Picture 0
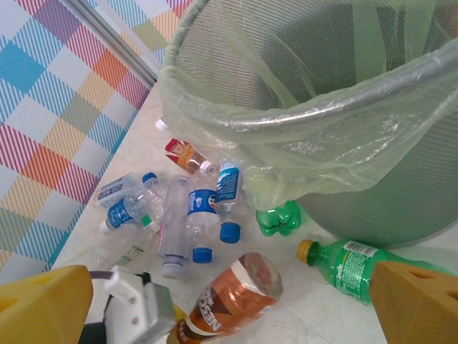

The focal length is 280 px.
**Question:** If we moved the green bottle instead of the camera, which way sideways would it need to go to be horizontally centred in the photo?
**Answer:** Left.

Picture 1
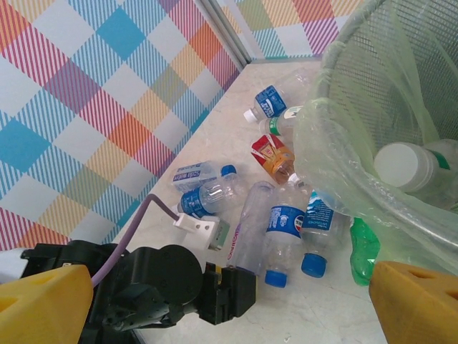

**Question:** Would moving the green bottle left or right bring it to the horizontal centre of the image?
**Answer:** Left.

